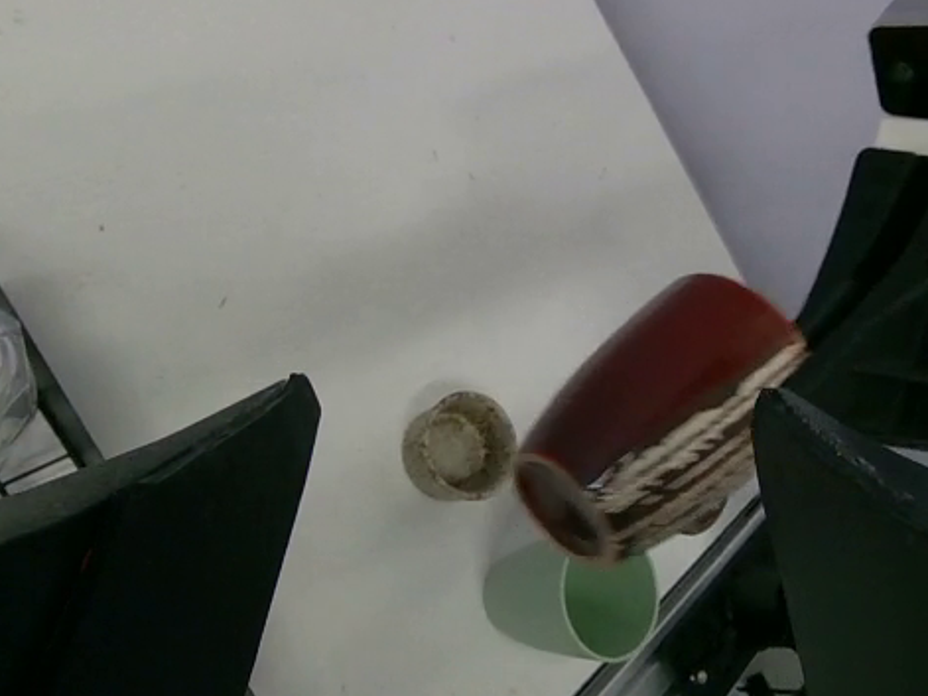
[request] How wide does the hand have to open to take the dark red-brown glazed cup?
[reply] About 0.057 metres across.
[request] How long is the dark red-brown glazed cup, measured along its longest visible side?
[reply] Best guess, 0.096 metres.
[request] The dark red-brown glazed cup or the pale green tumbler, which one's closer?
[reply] The dark red-brown glazed cup is closest.
